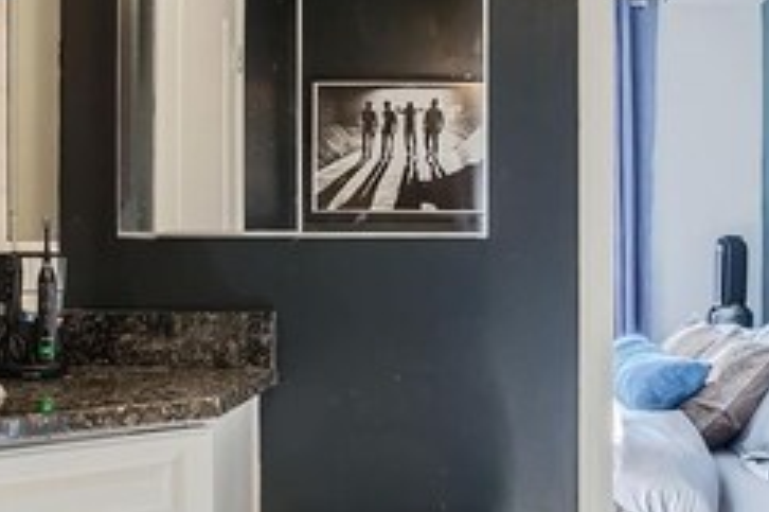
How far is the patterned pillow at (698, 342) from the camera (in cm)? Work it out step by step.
Edges: (663, 348), (742, 331)
True size ≈ 31.1 cm
Size in the image = sqrt((742 - 663)^2 + (348 - 331)^2) = 81 px
Focal length ≈ 1050 px
Depth = focal length * true size / size in the image = 1050 * 31.1 / 81 = 403.1 cm
